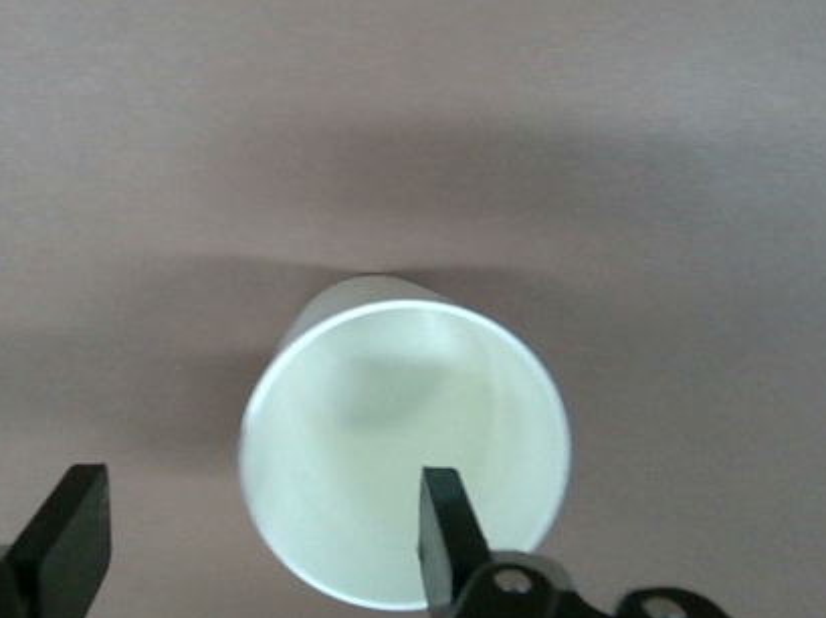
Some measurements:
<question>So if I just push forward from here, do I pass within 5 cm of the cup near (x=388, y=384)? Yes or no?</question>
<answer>Yes</answer>
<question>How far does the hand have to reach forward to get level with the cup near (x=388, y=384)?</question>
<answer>Roughly 10.0 cm</answer>
